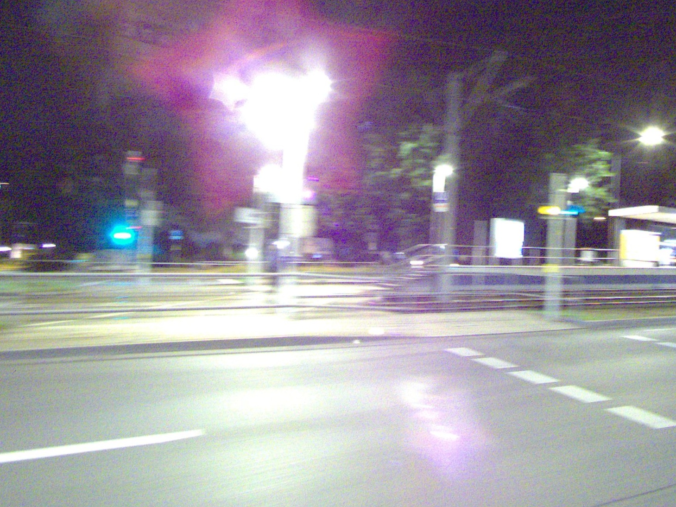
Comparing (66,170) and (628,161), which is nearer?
(66,170)

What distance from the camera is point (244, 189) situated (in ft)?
121

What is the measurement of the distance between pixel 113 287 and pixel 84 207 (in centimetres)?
1948

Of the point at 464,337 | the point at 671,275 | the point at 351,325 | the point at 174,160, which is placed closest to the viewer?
the point at 464,337

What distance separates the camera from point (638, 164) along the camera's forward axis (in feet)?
234

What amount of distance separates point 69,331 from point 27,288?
853 cm

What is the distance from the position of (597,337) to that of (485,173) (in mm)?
39877

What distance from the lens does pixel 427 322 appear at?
882cm

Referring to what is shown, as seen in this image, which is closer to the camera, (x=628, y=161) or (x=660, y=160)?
(x=660, y=160)

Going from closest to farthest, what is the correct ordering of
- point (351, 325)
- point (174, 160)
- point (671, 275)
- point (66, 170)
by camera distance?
point (351, 325), point (671, 275), point (66, 170), point (174, 160)

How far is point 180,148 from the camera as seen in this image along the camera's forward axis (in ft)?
118

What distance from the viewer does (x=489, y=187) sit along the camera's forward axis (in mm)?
44995

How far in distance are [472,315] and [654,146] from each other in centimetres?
7184

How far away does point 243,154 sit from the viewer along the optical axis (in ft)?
118

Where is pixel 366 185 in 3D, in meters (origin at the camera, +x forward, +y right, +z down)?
(39.64, 2.49, -5.68)

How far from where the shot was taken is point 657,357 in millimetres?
6525

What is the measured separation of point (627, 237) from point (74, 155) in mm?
35420

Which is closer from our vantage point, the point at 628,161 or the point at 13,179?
the point at 13,179

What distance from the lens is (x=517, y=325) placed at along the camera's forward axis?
8.78m

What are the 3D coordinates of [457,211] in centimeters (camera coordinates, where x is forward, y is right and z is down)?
(5470, 1449, -485)

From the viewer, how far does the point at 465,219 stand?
5550cm

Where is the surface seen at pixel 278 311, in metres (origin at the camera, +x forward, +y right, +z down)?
(10.01, -1.29, 1.21)

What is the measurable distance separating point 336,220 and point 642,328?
1181 inches
